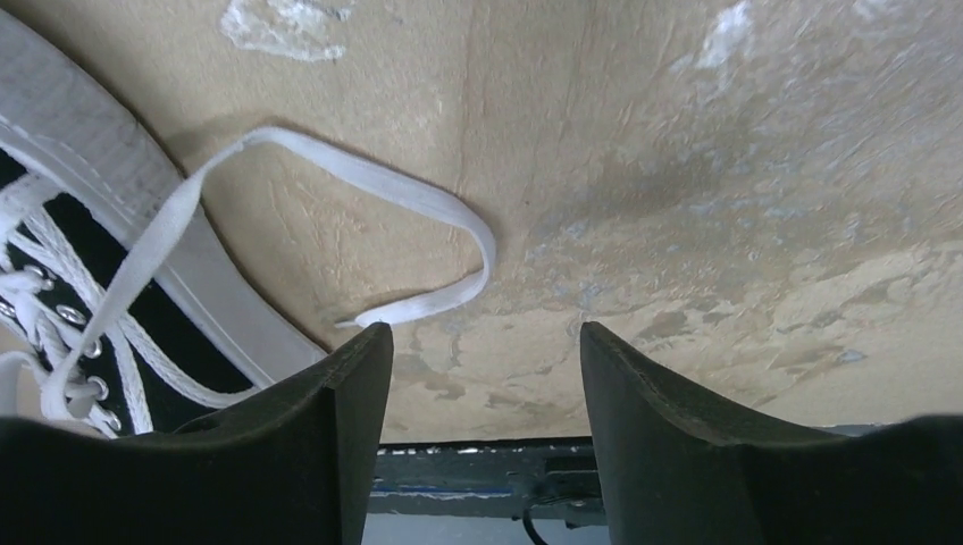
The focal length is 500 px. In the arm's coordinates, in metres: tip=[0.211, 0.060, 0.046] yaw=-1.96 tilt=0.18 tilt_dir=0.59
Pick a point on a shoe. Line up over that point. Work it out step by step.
Shoe: at (158, 346)
Where the gripper would land: (502, 243)
Error right in the picture ≈ -0.111 m
Error up in the picture ≈ -0.015 m
Picture right, in the arm's axes = (cos(yaw), sin(yaw)) = (cos(-1.96), sin(-1.96)) = (-0.379, -0.925)
Picture up, in the arm's axes = (-sin(yaw), cos(yaw)) = (0.925, -0.379)
Move = error right × picture right + error up × picture up = -0.111 × (-0.379, -0.925) + (-0.015) × (0.925, -0.379) = (0.028, 0.108) m
Target = tip + move = (0.211, 0.060) + (0.028, 0.108) = (0.239, 0.168) m
Distance to move = √(0.028² + 0.108²) = 0.112 m
Lined up before moving (within 0.02 m)? 0.112 ≥ 0.02, so no
